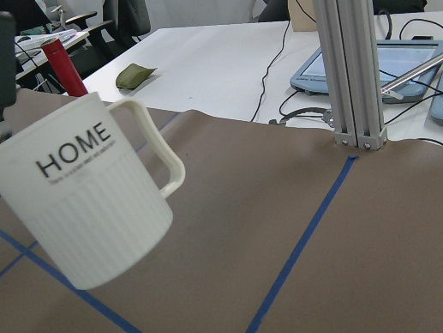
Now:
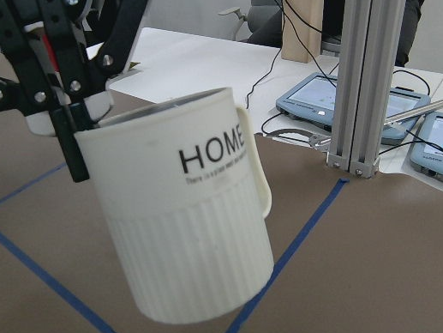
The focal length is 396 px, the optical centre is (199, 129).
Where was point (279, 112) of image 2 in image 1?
[295, 90]
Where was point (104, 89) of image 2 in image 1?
moved
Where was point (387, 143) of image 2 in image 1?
[408, 101]
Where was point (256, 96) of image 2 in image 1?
[271, 78]
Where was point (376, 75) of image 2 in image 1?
[359, 51]
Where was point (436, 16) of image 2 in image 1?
out of view
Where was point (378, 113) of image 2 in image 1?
[370, 87]
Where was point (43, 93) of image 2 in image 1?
moved
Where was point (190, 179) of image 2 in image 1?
moved
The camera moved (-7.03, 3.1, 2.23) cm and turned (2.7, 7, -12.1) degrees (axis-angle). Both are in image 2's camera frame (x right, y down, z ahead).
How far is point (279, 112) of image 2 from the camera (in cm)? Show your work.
Same point in image 1: (295, 90)
Lens distortion: small
Corrected for the turn = (295, 90) rotated by (-2.7, -7, 12.1) degrees = (249, 125)
Parallax in x = 249 − 279 = -30 px
Pixels from centre = 249 − 199 = 50 px
Depth = (focal length × move right − pixels from centre × move ahead) ÷ parallax = (396 × (-7.03) − 50 × 2.23) ÷ (-30) = (-2783.88 − 111.5) ÷ (-30) = -2895.38 ÷ (-30) = 96.5 cm
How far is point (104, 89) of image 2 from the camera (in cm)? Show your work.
Same point in image 1: it moved, so can't triangulate
Depth by eye ≈ 21.7 cm
